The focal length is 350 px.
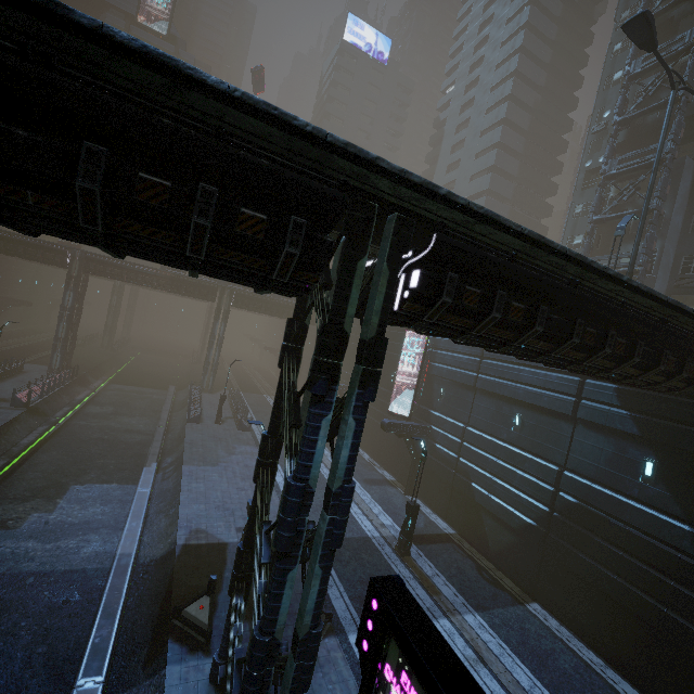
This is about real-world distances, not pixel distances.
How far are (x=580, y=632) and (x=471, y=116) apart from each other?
57.3 m

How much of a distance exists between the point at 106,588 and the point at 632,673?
1822cm

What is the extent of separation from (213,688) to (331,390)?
889cm

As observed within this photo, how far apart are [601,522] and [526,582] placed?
4930 mm

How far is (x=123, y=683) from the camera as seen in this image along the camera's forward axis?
30.9ft

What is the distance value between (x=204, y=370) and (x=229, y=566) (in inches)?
1108

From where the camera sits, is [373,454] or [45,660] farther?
[373,454]

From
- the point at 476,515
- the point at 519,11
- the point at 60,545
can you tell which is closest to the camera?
the point at 60,545

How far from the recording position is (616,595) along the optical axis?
12.7 m

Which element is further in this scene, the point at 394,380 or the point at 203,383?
the point at 203,383

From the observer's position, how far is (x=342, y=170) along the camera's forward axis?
5531mm

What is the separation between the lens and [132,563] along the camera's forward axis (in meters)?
12.9

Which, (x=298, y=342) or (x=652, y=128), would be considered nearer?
(x=298, y=342)

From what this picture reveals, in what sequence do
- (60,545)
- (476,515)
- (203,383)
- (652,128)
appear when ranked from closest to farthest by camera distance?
(60,545)
(476,515)
(652,128)
(203,383)

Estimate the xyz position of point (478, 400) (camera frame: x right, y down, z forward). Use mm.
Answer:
(7754, 3159, 20422)

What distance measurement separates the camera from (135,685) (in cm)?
928

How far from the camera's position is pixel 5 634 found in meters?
10.1

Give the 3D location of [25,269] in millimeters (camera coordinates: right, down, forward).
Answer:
(-47689, -11500, 51469)

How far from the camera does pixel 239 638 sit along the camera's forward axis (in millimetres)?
8375

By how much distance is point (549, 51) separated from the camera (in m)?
44.8

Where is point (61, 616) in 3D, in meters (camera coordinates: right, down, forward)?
(-9.08, 8.57, 11.03)

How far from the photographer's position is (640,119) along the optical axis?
2748 centimetres

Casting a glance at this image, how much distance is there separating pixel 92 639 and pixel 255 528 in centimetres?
665
